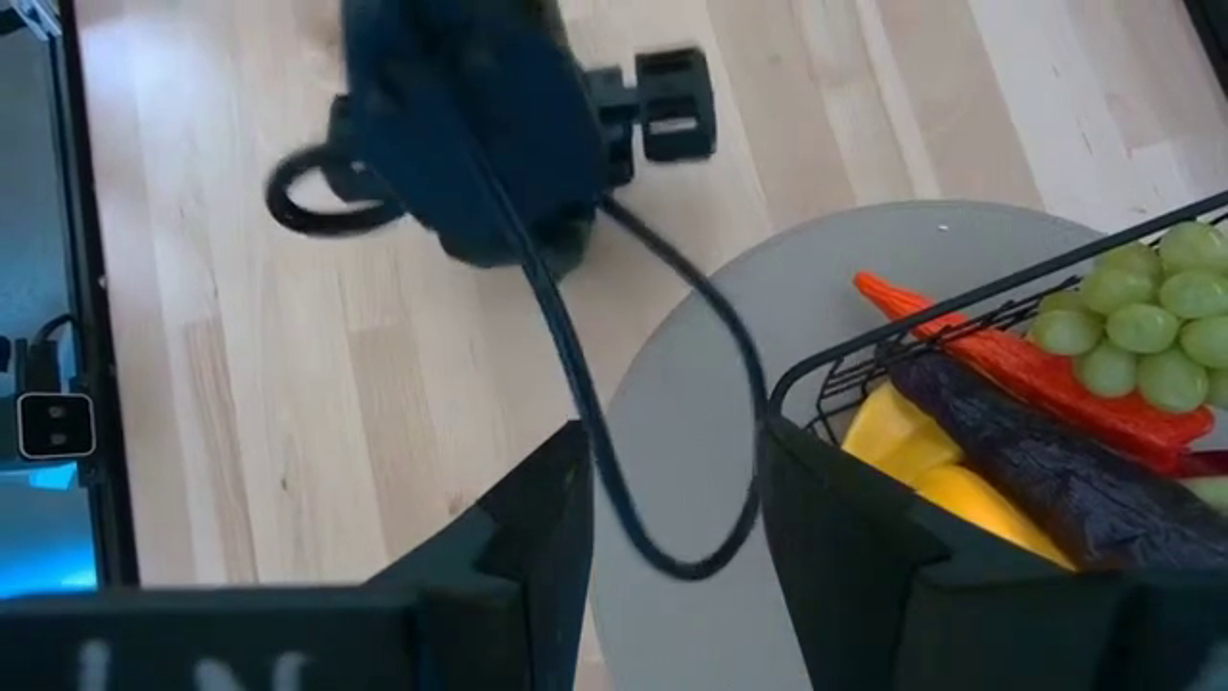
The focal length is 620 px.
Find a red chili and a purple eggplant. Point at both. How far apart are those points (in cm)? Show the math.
Red chili: at (998, 346), depth ≈ 27.5 cm
Purple eggplant: at (1075, 461), depth ≈ 22.1 cm
Gap across the image ≈ 4.2 cm
Depth gap = 27.5 − 22.1 = 5.4 cm
Straight-line distance = √(gap across the image² + depth gap²) = √(4.2² + 5.4²) = 6.8 cm
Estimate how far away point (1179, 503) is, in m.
0.204
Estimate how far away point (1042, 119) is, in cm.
34.2
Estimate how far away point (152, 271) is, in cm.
44.9
